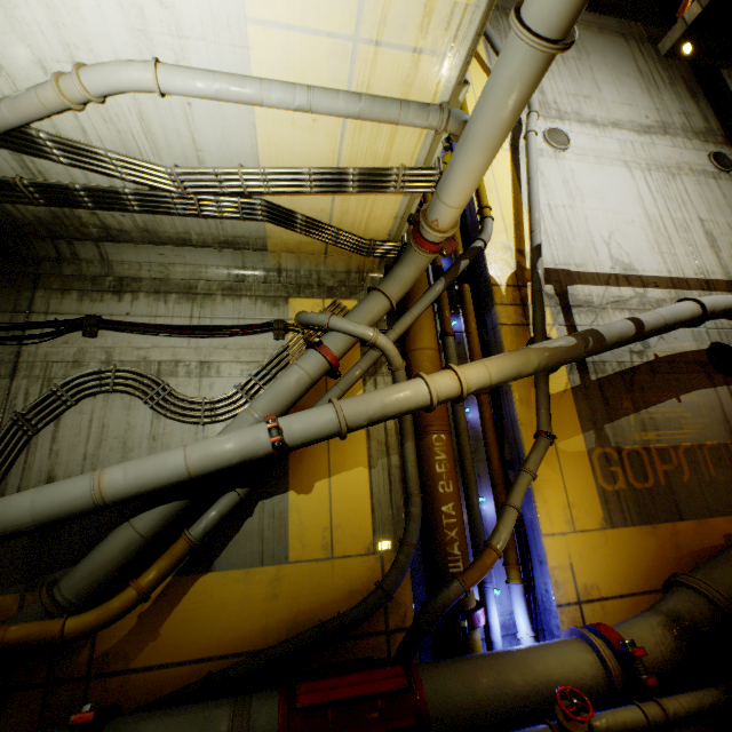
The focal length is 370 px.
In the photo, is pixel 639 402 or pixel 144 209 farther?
pixel 639 402

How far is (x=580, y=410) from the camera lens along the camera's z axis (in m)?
7.33

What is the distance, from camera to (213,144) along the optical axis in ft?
15.1

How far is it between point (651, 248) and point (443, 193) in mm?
7525

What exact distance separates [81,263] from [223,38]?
15.4 ft

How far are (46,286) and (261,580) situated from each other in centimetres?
594

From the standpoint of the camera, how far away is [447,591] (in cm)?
516

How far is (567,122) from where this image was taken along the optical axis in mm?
10359

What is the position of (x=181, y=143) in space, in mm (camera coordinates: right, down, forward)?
(-2303, -2773, 4562)

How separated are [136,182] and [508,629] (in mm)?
8888

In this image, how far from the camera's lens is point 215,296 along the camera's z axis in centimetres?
665

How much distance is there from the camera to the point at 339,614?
5160 mm

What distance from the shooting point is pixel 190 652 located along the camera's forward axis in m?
4.92

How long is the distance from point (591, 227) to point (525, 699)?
9604 mm

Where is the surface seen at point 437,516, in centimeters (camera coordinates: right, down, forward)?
(115, 243, 590)

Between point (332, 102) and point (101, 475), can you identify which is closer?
point (332, 102)

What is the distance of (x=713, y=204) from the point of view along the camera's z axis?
10.4 metres

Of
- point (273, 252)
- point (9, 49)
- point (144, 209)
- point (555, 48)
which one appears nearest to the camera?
point (555, 48)

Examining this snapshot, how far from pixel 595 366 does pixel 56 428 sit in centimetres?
980

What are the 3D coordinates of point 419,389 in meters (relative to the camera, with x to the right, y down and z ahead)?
(0.80, 0.35, 5.48)

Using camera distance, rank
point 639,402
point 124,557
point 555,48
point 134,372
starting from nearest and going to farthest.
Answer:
1. point 555,48
2. point 124,557
3. point 134,372
4. point 639,402

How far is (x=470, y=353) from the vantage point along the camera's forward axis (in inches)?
292

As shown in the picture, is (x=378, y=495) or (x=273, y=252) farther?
(x=273, y=252)
